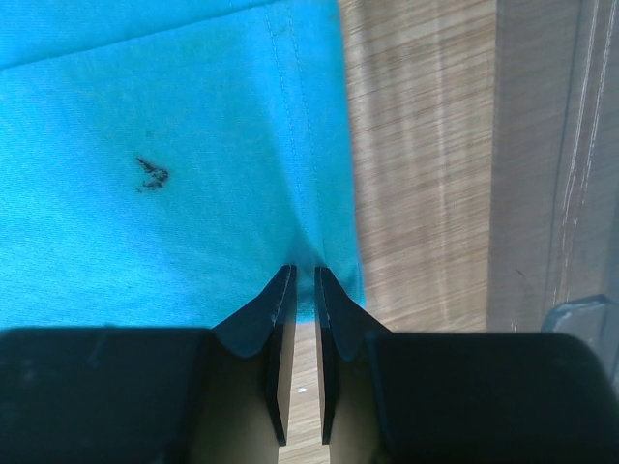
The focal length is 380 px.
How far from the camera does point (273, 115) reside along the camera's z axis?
0.126 meters

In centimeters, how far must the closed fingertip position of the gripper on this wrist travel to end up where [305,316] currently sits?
2.4

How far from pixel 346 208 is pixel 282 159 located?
30mm

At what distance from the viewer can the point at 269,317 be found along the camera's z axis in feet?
0.302

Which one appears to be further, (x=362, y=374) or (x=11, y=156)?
(x=11, y=156)

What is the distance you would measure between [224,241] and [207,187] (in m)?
0.023

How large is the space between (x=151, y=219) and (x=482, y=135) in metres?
0.123

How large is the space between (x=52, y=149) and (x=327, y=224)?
0.098 metres

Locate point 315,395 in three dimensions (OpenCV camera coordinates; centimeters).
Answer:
(0.2, 8.1, 18.6)

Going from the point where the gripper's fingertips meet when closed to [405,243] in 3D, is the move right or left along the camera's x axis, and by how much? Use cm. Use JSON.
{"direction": "right", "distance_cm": 4.1}

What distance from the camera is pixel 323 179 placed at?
138mm

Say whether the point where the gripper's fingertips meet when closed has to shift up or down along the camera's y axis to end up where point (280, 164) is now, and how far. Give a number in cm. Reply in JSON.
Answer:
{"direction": "up", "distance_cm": 4.2}

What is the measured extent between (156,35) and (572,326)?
21.2cm

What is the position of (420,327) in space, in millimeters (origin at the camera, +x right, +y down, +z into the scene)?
(50, 43, 172)

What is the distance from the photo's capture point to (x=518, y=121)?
0.436ft

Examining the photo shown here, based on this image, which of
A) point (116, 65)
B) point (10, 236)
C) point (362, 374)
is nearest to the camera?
point (362, 374)

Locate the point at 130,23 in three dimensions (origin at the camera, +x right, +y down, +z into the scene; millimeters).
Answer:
(-53, -61, 110)

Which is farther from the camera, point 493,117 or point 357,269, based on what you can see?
point 357,269

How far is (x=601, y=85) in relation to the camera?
13.0 cm

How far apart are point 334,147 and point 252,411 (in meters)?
0.095

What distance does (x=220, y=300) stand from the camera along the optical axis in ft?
0.520

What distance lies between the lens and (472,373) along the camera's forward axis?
33 mm

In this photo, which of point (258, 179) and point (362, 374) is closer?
point (362, 374)

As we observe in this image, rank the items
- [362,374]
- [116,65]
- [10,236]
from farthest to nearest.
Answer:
[10,236] → [116,65] → [362,374]

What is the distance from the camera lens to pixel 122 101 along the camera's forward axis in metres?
0.120

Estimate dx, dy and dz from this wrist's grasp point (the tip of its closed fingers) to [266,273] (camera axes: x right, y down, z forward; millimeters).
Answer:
(-15, -1, 5)

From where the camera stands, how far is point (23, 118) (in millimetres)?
120
